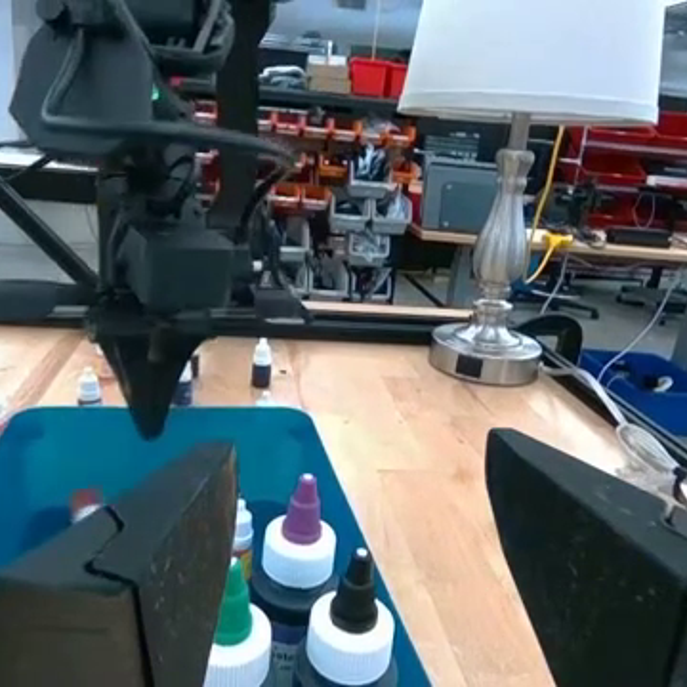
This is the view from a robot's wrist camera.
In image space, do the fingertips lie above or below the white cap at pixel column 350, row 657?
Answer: above
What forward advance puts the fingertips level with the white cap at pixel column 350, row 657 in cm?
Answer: 4.8
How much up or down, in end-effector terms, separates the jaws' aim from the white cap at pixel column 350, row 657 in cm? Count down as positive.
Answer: 10.1
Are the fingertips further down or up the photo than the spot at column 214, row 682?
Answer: up
